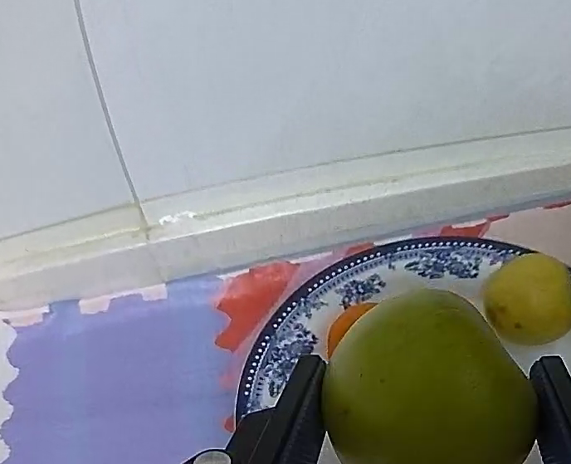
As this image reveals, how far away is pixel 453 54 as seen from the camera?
0.826 feet

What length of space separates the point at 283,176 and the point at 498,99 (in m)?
0.13

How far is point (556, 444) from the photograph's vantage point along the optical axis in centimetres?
7.9

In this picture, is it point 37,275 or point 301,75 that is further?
point 37,275

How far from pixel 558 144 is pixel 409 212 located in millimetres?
112

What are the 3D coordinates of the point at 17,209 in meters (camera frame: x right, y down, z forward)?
(-0.166, -0.013, 0.281)

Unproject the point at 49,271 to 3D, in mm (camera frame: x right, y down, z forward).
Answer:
(-150, 23, 296)

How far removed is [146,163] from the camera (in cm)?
27.6

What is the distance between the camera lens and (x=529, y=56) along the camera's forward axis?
255mm

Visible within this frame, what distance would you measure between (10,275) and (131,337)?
94mm

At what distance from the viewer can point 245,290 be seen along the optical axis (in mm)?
300

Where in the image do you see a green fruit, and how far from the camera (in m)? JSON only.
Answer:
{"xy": [427, 407], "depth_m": 0.082}

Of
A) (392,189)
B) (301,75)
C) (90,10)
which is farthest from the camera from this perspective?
(392,189)

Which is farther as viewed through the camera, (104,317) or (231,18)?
(104,317)

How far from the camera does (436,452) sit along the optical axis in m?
0.08

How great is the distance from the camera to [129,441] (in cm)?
24.5

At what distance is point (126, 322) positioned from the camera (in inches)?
11.68

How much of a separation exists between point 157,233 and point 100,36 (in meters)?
0.12
